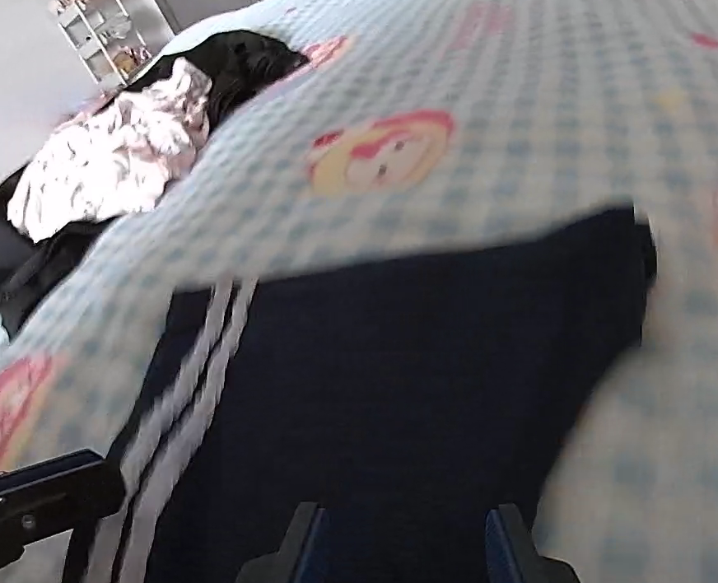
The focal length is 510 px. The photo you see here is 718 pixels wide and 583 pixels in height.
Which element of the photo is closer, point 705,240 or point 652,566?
point 652,566

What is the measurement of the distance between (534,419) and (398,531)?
0.056 meters

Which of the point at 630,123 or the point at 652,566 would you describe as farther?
the point at 630,123

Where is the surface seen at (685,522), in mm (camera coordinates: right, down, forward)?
(91, 61, 108)

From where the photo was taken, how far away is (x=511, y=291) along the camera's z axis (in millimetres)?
190

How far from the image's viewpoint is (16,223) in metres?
0.520

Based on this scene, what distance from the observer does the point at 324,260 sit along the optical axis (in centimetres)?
26.4

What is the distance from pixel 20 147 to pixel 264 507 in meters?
2.592

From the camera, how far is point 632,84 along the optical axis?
30.3 cm

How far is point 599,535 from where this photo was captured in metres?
0.118

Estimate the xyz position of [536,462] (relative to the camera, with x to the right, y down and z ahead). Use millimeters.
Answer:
(54, 51, 140)

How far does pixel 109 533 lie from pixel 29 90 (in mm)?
2631

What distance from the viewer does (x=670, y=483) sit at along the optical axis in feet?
0.390

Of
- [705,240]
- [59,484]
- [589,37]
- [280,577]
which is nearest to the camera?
[280,577]

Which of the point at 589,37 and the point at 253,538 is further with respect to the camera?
the point at 589,37

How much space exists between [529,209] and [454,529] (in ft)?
0.525

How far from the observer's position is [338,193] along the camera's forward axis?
1.044 feet

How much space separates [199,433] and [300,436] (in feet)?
0.166

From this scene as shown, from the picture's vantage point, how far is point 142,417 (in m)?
0.224

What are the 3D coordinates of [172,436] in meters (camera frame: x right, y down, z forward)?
(-0.083, 0.060, 0.205)

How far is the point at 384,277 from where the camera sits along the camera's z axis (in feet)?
0.739

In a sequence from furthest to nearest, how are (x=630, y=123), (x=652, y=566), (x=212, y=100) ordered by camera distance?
(x=212, y=100), (x=630, y=123), (x=652, y=566)

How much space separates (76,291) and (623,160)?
40.6cm
